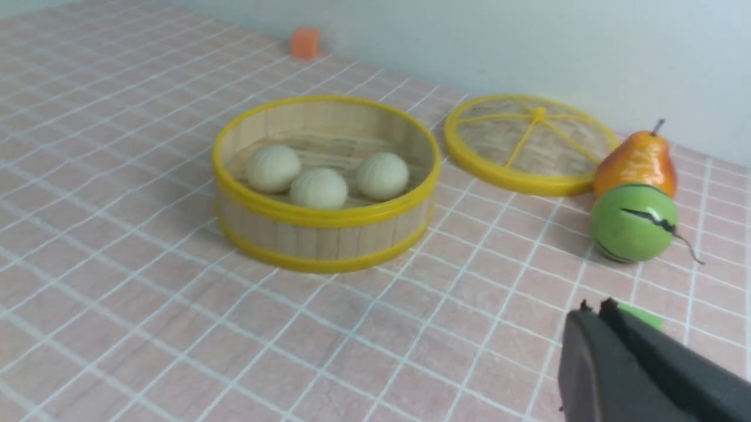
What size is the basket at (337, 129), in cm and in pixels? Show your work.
Actual size ≈ 19.0 cm
Opposite edges: (217, 184), (435, 184)
Apparent size = 435 - 217 = 218 px
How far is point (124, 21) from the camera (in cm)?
88.9
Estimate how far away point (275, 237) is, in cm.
44.4
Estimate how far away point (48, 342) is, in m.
0.39
